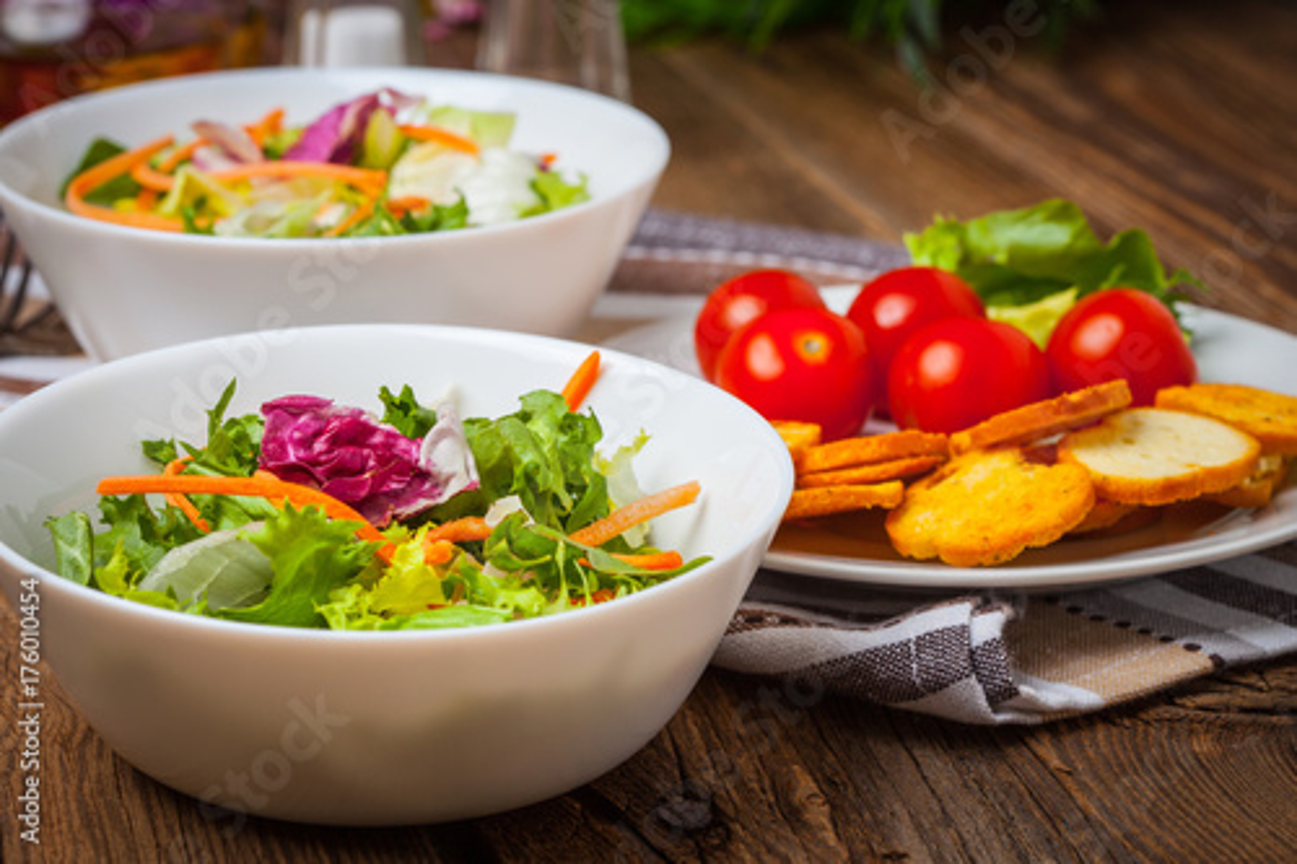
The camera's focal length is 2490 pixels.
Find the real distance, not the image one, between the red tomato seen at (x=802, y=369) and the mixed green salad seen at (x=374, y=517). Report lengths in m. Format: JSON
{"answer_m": 0.139}
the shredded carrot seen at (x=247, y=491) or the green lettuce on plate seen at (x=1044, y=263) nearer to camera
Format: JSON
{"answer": "shredded carrot"}
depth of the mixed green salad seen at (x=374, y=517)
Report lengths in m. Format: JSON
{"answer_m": 0.497}
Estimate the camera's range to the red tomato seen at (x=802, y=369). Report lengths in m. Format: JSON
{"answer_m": 0.597}
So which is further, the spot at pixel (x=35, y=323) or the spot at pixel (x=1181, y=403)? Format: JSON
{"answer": "spot at pixel (x=35, y=323)"}
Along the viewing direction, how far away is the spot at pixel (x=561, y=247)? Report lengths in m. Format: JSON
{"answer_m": 0.631}
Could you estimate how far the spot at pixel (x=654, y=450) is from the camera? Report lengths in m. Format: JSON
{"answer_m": 0.530}
